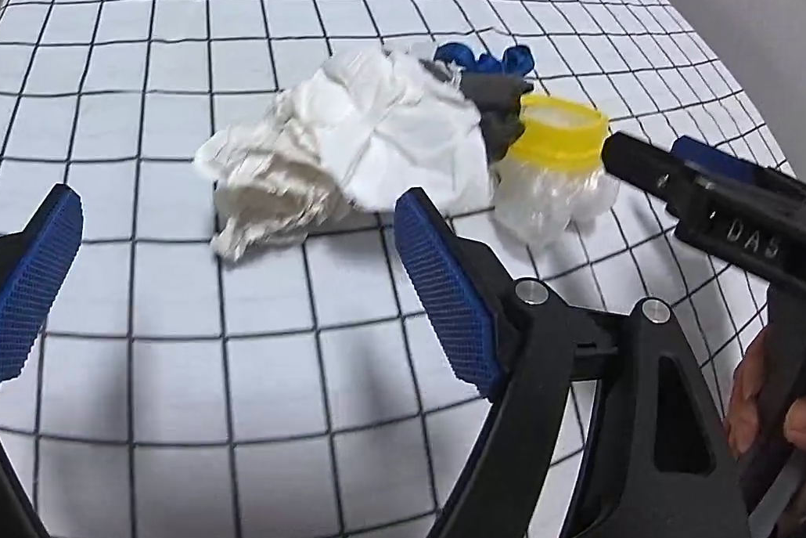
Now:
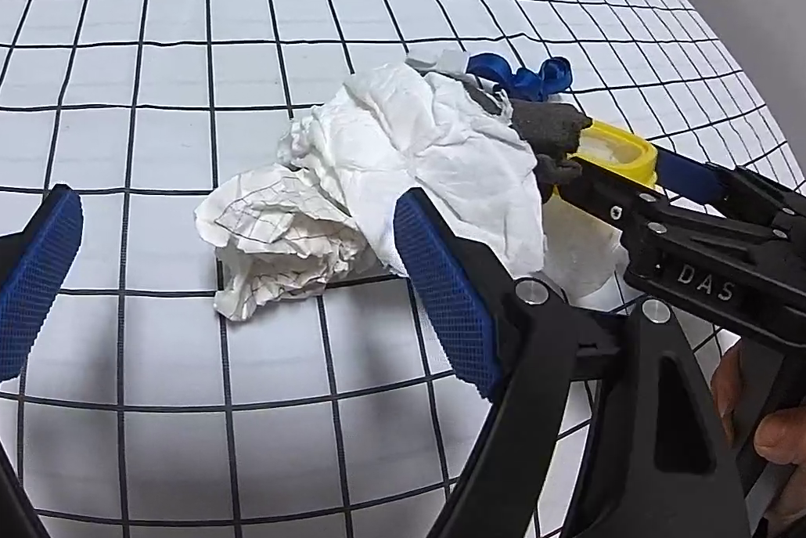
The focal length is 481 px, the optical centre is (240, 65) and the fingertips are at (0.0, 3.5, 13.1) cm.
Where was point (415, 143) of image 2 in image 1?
[376, 105]
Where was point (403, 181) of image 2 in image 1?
[366, 135]
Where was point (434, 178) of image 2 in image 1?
[392, 131]
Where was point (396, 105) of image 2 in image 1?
[361, 77]
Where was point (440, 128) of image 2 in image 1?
[397, 92]
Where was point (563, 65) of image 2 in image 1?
[524, 51]
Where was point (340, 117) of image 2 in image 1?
[315, 88]
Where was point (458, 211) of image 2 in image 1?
[412, 157]
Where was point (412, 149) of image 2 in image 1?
[374, 110]
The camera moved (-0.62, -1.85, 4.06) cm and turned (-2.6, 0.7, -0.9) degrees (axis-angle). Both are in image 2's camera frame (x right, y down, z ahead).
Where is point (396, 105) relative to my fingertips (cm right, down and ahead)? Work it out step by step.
Match in image 1: (361, 77)
Lens distortion: small
Without the rotation = (361, 77) rotated by (2.6, -0.7, 0.9) degrees = (355, 57)
Shift in y = 57 - 105 = -48 px
Pixels from centre = 57 - 65 = -8 px
Depth = (focal length * move down - pixels from centre * move ahead) / shift = (481 * (-1.85) - (-8) * 4.06) / (-48) = (-889.85 - (-32.48)) / (-48) = -857.37 / (-48) = 17.9 cm
Right of the camera ≈ 6.0 cm
Down from the camera ≈ 1.6 cm
Offset = (right, down, depth) - fingertips = (6.0, 1.6, 17.9) - (0.0, 3.5, 13.1) = (6.0, -1.9, 4.8) cm
Between the fingers? no
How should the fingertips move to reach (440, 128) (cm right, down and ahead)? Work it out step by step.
Match in image 1: (397, 92)
Lens distortion: small
Without the rotation = (397, 92) rotated by (2.6, -0.7, 0.9) degrees = (390, 72)
Shift in y = 72 - 128 = -56 px
Pixels from centre = 72 - 65 = 7 px
Depth = (focal length * move down - pixels from centre * move ahead) / shift = (481 * (-1.85) - 7 * 4.06) / (-56) = (-889.85 - 28.42) / (-56) = -918.27 / (-56) = 16.4 cm
Right of the camera ≈ 7.3 cm
Down from the camera ≈ 2.3 cm
Offset = (right, down, depth) - fingertips = (7.3, 2.3, 16.4) - (0.0, 3.5, 13.1) = (7.3, -1.2, 3.3) cm
Between the fingers? no
